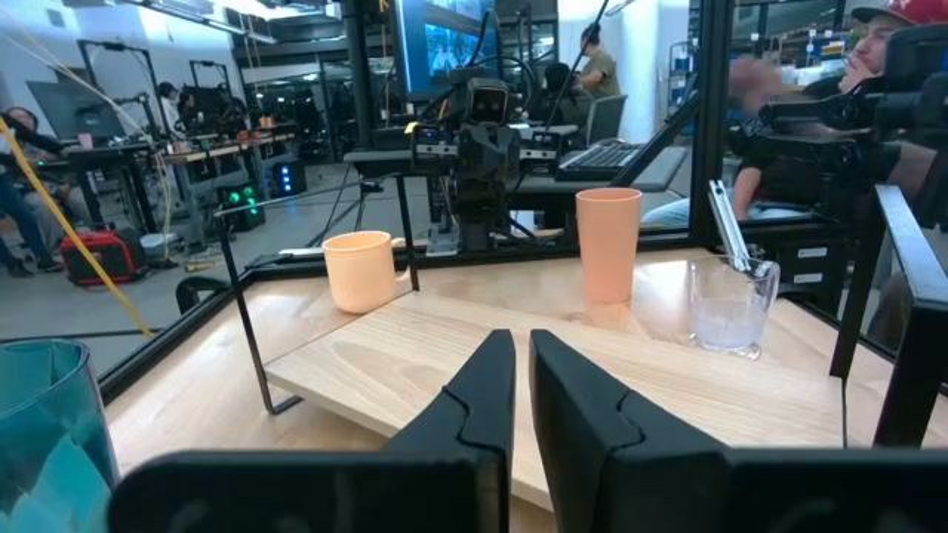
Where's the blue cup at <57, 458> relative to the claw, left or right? Left
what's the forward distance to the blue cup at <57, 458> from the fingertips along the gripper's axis 1.8 in
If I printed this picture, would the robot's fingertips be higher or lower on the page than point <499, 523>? Higher
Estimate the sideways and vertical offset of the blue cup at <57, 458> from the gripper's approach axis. Left 6.6 in, down 2.8 in
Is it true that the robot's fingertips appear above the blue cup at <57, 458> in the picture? Yes
